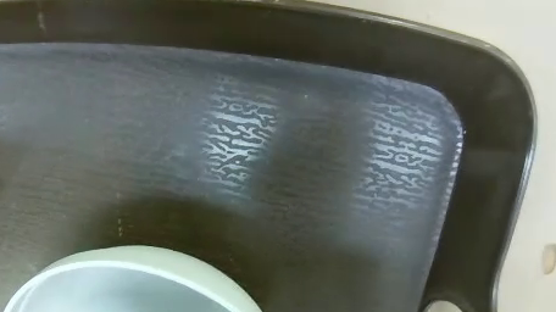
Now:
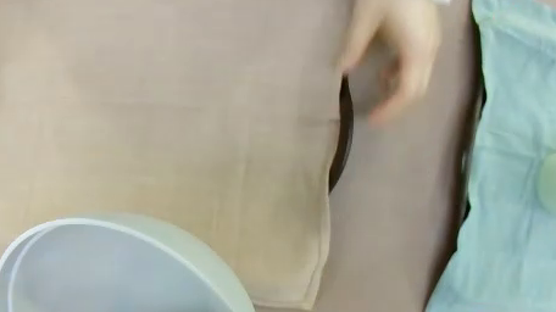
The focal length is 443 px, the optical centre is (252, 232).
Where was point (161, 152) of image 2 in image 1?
out of view
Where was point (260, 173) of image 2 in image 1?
out of view
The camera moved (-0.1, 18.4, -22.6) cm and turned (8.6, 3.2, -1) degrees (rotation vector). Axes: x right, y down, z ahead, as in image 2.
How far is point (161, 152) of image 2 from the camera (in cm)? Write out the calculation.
Match in image 1: out of view, so can't triangulate
Estimated depth ≈ 41.9 cm
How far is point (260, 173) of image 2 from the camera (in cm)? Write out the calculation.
Match in image 1: out of view, so can't triangulate
Estimated depth ≈ 42.0 cm
